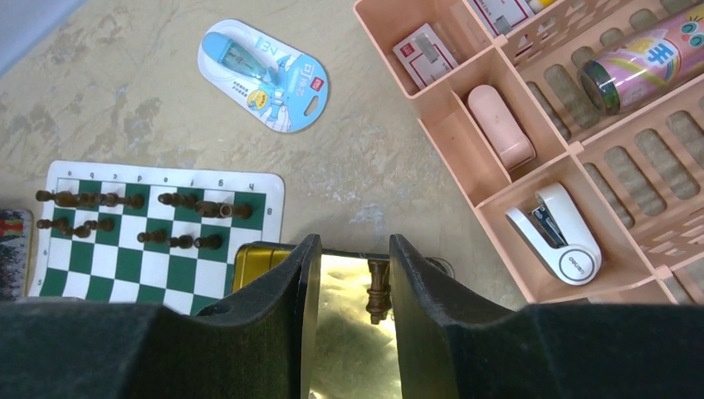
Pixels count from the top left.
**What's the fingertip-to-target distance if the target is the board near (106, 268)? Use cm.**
Something like 39.5cm.

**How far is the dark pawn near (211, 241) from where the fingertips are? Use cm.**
The fingertips are 25.8cm from the dark pawn near (211, 241).

